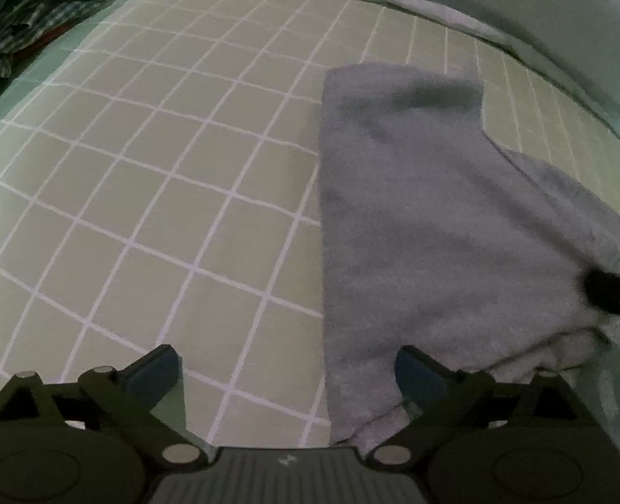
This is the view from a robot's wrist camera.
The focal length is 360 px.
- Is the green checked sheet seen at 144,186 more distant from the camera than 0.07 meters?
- Yes
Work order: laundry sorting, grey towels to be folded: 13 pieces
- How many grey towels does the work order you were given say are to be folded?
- The work order says 13 pieces are to be folded.
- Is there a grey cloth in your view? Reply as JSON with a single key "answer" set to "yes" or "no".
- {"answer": "yes"}
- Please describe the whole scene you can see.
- A plain grey cloth lies on a beige-green fabric surface marked with pale lines, with part of it folded over on the right. More fabric is visible along the top edge, including a dark plaid piece in the top left corner. My dark gripper fingers show along the bottom of the view.
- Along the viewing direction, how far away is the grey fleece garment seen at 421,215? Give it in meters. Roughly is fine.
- ~0.18 meters
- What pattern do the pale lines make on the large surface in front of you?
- A grid of crossing lines
